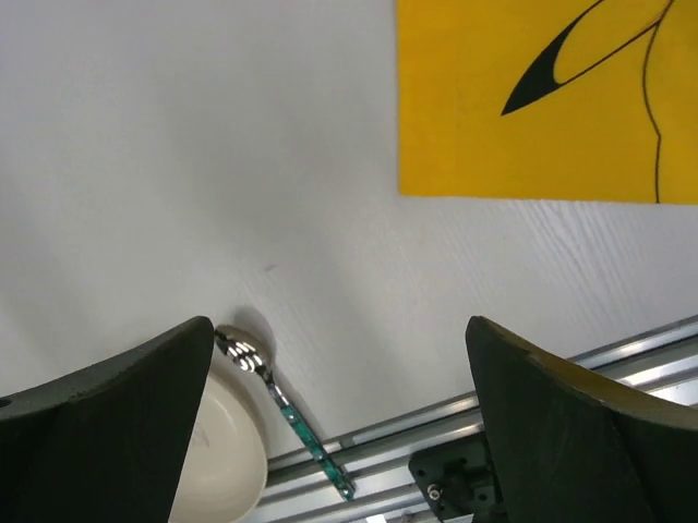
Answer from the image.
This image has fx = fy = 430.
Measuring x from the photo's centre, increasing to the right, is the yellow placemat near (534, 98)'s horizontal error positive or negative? positive
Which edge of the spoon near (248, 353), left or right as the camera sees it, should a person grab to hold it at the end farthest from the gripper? left
